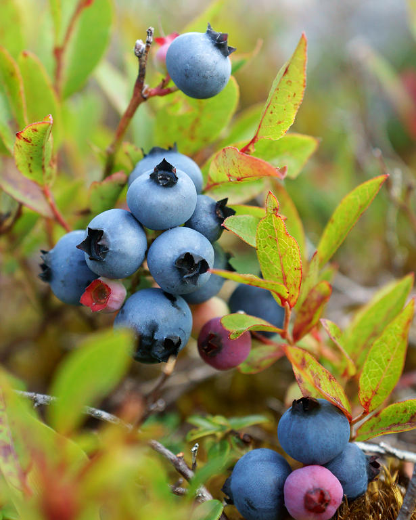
**Report the depth value at the red unripe berry located at column 222, row 346. Use inches.**
4.0 inches.

**Guess how far the blue blueberry located at column 156, row 323 is from the lens. Use inches.**
3.6 inches.

**Would you say the green leaf located at column 279, row 251 lies more than 5 inches from where the camera is? Return a boolean.**
False

**Need depth of the pink unripe berry located at column 312, row 493 from the camera. Use inches.**
3.5 inches.

**Which of the spot at column 230, row 156 and the spot at column 108, row 12 is the camera farther from?**
The spot at column 108, row 12.

**Distance of the cluster of blueberries located at column 309, row 481 from the lens in inches?**
3.5 inches.

